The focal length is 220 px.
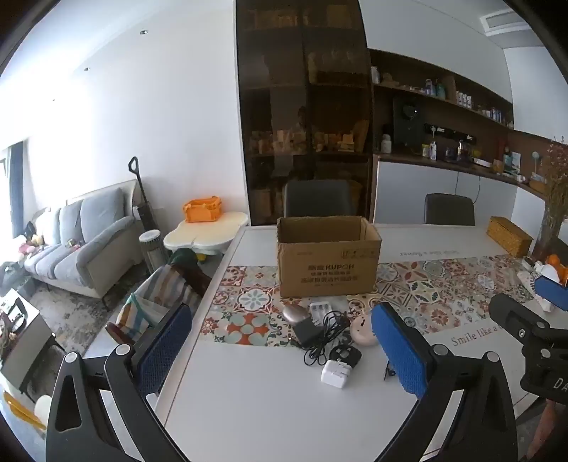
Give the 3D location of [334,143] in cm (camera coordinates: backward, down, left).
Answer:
(-134.8, -66.5, -36.0)

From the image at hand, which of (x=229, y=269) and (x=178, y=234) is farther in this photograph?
(x=178, y=234)

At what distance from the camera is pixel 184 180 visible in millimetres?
1745

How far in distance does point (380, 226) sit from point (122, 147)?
90.88 inches

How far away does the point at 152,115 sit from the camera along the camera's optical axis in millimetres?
1468

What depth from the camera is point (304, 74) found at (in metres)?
1.049

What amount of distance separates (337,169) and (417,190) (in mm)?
565

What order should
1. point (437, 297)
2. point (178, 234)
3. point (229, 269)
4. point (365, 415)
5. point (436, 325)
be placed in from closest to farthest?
point (365, 415) < point (436, 325) < point (437, 297) < point (229, 269) < point (178, 234)

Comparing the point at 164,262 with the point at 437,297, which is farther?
the point at 164,262

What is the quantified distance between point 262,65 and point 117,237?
1734mm

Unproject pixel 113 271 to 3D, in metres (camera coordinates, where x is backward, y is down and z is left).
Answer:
(-1.475, 0.258, 1.474)

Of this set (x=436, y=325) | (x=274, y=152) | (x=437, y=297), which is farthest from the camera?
(x=274, y=152)

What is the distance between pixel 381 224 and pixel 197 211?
53.18 inches

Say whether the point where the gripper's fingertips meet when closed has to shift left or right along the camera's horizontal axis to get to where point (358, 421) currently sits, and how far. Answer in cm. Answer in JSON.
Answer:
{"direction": "right", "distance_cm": 12.1}

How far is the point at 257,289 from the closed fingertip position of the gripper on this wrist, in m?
0.441

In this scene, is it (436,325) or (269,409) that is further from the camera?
(436,325)

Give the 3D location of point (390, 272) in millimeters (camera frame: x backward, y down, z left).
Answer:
(-577, 89, -317)

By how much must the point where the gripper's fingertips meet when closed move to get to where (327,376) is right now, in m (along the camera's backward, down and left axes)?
(-0.170, 0.183, -0.074)

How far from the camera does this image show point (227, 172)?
1701 mm

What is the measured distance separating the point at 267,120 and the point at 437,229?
3.797 feet

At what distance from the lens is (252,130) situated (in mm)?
1273

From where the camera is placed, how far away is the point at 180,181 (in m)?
1.748

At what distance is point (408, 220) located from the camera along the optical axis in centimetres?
128.6

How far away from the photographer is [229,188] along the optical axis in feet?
5.784

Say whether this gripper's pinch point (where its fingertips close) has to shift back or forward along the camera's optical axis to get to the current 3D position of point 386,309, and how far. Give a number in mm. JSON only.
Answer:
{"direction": "back", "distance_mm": 34}

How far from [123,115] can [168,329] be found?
239.3 cm

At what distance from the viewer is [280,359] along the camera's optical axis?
0.369 m
